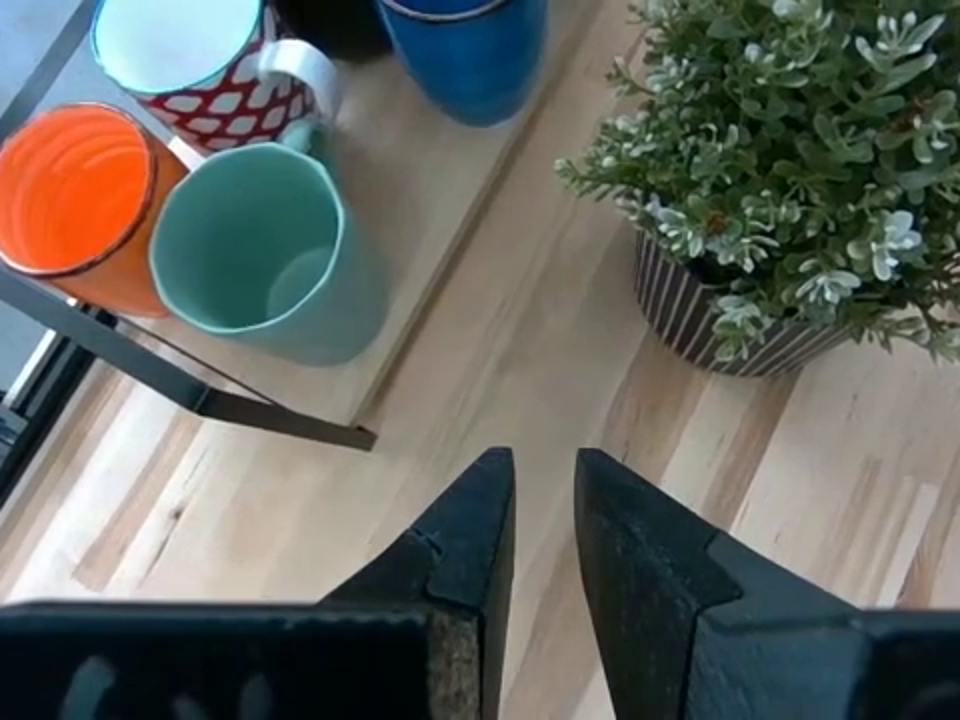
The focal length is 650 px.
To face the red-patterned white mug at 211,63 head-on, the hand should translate 5.4 inches to the left and 3.3 inches up.
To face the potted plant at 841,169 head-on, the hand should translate 3.8 inches to the right and 1.8 inches up.
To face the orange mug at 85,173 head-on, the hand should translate 8.1 inches to the left and 1.5 inches up.
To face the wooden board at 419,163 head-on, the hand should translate 2.2 inches to the left and 1.5 inches up.
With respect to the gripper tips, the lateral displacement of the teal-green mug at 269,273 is 5.3 inches to the left.
